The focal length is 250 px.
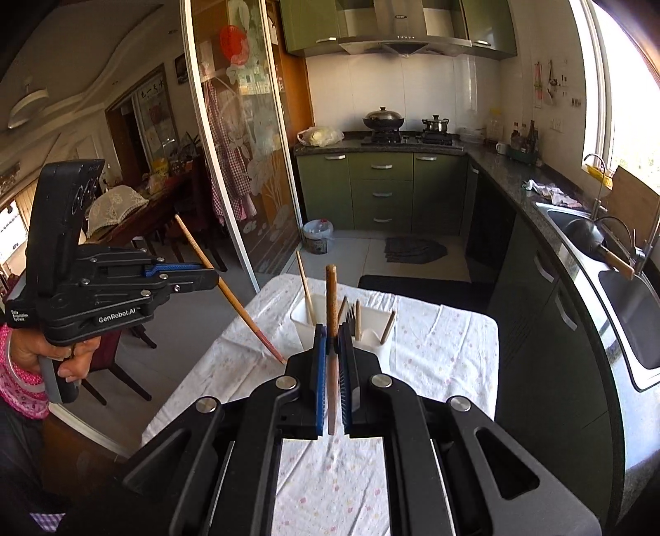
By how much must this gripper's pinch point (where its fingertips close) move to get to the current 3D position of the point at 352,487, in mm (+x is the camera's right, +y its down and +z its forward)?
(36, 287, 150)

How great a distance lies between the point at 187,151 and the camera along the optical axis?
7.234 ft

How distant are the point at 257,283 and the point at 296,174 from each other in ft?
3.138

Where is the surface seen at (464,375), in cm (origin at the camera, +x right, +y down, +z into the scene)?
(25.5, 19.3, 39.7)

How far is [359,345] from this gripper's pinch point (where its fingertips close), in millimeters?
197

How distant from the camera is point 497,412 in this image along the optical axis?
0.740m

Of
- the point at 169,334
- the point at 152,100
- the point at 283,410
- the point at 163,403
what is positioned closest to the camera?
the point at 283,410

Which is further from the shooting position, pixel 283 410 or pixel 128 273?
pixel 128 273

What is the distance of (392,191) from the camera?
71.37 inches

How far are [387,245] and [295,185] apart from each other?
0.882 metres

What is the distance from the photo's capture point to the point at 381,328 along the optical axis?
346 millimetres

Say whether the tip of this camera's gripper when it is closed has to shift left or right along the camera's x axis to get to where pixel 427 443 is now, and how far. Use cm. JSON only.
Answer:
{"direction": "right", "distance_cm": 2.5}

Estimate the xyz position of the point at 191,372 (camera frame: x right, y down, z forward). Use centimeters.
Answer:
(-30.1, 22.3, 47.4)

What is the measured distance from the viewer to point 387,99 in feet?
5.890

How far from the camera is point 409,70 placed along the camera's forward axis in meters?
1.562

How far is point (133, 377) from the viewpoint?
1256 millimetres

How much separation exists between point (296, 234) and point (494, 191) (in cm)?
151.0

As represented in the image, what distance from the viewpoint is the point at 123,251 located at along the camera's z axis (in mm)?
168

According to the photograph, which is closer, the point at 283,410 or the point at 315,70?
the point at 283,410

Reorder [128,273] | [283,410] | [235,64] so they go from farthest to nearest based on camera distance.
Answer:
[235,64] > [128,273] > [283,410]

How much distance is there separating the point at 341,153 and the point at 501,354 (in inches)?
63.90

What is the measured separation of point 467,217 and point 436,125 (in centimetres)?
75.3

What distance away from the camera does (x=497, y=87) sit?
54.60 inches

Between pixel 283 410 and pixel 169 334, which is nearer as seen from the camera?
pixel 283 410

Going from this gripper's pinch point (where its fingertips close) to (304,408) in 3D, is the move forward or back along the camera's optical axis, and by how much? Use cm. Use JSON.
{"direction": "back", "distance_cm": 5.3}

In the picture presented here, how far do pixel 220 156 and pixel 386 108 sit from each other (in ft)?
5.116

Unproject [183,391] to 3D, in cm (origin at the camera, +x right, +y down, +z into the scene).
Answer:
(-30.6, 25.3, 43.6)
